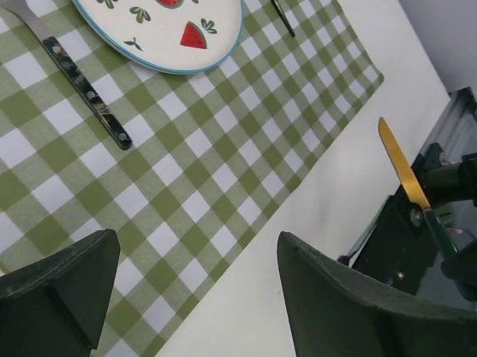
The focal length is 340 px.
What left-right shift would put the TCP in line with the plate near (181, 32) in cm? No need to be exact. left: 3 cm
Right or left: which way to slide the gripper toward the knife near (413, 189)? right
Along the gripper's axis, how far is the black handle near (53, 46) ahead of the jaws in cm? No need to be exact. about 20 cm
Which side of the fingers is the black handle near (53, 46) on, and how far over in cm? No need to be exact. left: 13 cm
